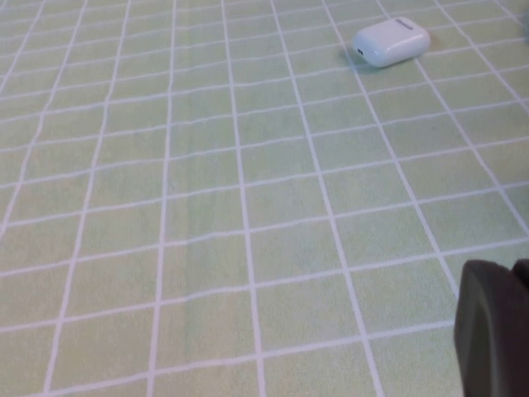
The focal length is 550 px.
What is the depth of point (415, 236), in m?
0.298
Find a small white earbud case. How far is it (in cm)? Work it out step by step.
Position in the image: (391, 41)
Endpoints: (358, 52), (425, 30)
Apparent size = √((425 − 358)² + (52 − 30)²) = 71 px
Real size ≈ 5.3 cm
Distance from the camera = focal length × real size ÷ apparent size = 550 × 5.3 ÷ 71 = 41.1 cm
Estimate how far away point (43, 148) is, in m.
0.400
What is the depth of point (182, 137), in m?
0.392
